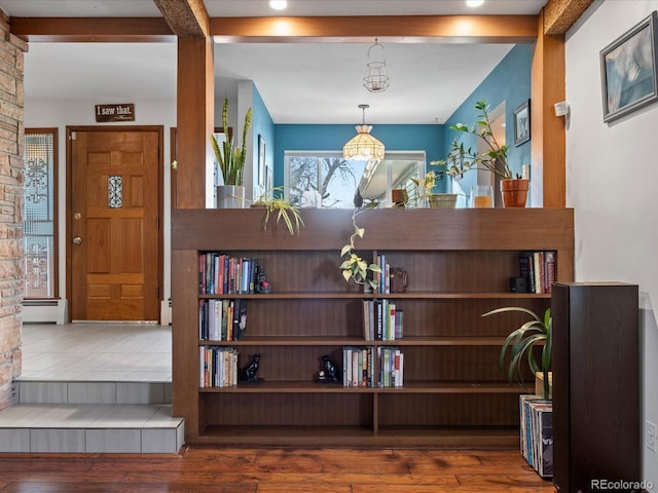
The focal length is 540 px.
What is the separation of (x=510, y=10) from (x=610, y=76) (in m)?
0.86

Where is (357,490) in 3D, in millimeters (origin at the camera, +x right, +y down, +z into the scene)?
(133, 1146, 2539)

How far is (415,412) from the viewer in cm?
329

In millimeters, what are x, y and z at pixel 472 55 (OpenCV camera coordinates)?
(1235, -1642, 4656)

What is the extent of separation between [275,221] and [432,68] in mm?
2722

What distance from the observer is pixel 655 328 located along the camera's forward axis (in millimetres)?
2350

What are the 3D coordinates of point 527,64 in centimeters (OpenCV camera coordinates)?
(153, -140, 415)

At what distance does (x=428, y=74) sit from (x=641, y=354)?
345 cm

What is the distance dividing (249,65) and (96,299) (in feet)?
9.41

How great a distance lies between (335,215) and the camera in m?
3.06

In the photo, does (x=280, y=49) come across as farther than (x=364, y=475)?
Yes

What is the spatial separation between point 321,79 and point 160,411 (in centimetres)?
346

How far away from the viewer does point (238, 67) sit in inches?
192

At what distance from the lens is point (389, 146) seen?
7352 millimetres

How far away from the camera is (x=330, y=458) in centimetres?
291

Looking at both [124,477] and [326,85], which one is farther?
[326,85]

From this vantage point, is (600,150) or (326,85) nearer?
(600,150)

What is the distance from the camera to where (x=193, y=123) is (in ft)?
10.5

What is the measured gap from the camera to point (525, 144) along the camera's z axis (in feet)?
13.9

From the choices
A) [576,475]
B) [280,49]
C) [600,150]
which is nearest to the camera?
[576,475]

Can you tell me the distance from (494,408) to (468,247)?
1018 millimetres

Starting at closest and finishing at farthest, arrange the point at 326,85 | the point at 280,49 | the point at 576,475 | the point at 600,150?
the point at 576,475
the point at 600,150
the point at 280,49
the point at 326,85

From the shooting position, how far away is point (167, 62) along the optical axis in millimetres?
4547
